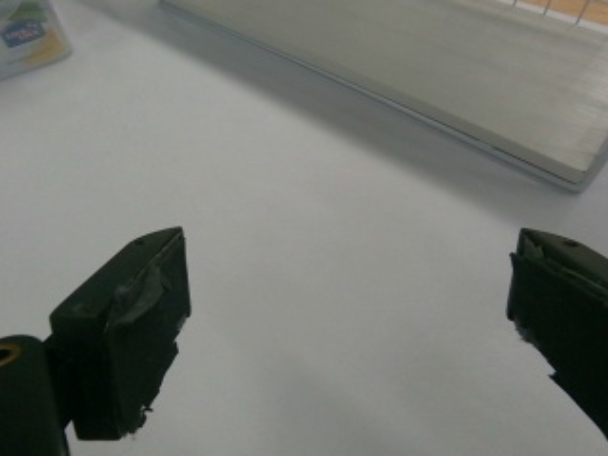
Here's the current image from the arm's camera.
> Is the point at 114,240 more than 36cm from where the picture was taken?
No
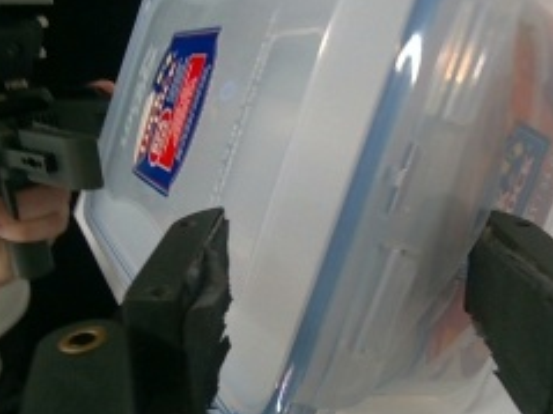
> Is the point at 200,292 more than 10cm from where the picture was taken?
No
